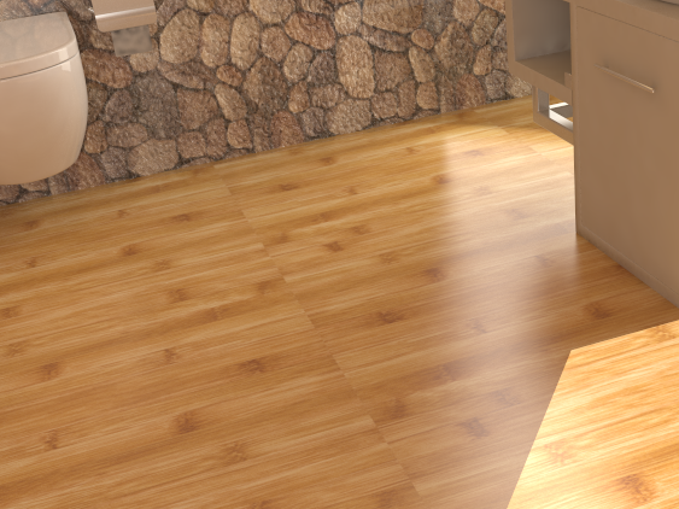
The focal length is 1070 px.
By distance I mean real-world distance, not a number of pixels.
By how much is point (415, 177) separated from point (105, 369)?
109cm

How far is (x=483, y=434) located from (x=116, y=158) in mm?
1654

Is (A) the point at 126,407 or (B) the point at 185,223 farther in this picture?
(B) the point at 185,223

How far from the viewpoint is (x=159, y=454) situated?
186cm

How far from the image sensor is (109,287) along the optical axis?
8.17 feet

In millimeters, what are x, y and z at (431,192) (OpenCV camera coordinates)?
(239, -162, 2780)

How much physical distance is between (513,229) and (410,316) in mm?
455

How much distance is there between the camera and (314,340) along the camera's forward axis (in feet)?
7.06

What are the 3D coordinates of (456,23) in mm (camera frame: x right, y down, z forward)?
(353, -697, 3218)

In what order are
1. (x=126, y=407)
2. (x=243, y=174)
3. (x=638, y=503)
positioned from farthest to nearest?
(x=243, y=174), (x=126, y=407), (x=638, y=503)

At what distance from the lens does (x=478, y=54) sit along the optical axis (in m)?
3.28

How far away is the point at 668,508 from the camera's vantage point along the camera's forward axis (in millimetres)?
1568

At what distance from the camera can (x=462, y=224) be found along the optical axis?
257 centimetres

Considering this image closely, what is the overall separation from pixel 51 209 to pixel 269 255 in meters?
0.78

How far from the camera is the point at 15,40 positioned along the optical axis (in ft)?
8.55

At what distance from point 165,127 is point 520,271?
4.07ft

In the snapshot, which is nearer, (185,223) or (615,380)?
(615,380)

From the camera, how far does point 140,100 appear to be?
119 inches

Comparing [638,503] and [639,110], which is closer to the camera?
[638,503]

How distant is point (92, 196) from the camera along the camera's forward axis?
10.0 ft

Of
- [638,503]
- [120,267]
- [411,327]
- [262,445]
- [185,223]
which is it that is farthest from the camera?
[185,223]

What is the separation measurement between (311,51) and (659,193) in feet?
4.45

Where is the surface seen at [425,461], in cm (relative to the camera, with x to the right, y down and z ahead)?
(14, 34, 175)
